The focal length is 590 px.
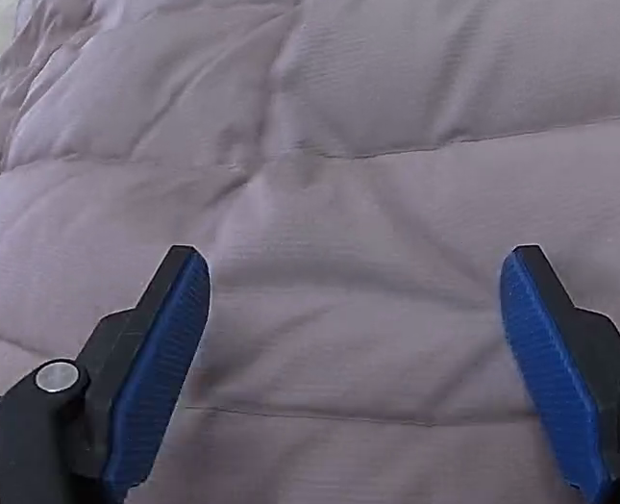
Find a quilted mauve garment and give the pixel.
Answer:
[514, 115]

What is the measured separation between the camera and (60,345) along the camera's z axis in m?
0.17

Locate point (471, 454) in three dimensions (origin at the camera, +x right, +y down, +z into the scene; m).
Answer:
(0.031, 0.042, 0.113)

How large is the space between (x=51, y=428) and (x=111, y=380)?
0.045 ft

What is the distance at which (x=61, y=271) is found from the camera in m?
0.19

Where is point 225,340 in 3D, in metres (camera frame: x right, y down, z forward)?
(-0.021, 0.022, 0.146)

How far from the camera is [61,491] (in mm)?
61

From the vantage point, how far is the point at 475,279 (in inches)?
5.24

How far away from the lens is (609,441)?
6.9cm

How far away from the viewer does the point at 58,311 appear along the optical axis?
0.18m

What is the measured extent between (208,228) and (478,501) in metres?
0.10

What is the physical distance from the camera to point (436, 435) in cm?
11.8

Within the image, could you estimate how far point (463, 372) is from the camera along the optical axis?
4.75 inches
